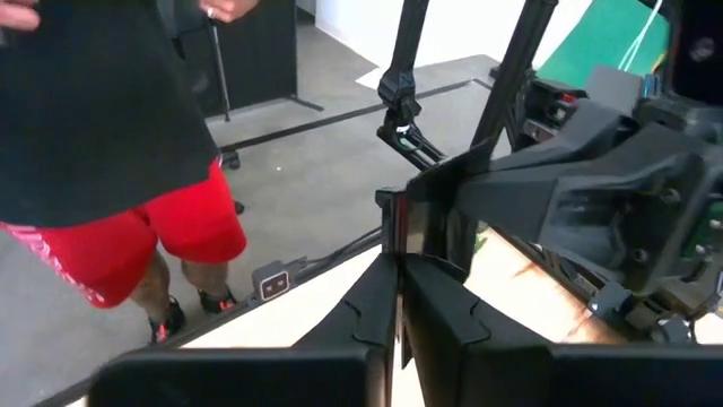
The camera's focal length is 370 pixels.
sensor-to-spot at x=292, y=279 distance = 56.9 cm
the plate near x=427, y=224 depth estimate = 12.8 cm
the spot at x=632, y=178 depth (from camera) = 12.6 cm
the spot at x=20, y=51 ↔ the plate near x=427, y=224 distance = 63.5 cm
